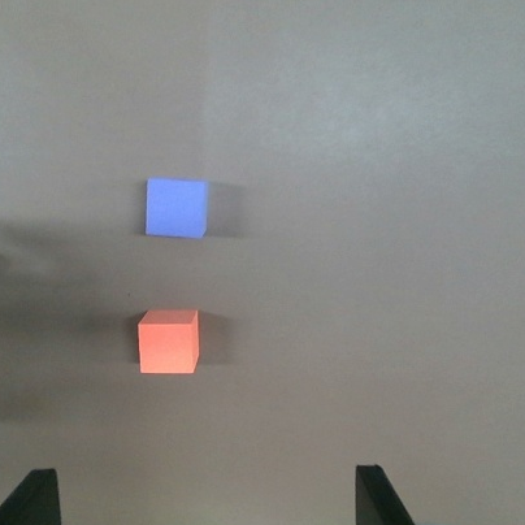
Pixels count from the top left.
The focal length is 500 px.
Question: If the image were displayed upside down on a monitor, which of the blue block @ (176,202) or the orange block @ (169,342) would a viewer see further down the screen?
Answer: the blue block

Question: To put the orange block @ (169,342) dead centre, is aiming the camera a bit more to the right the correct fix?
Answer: no

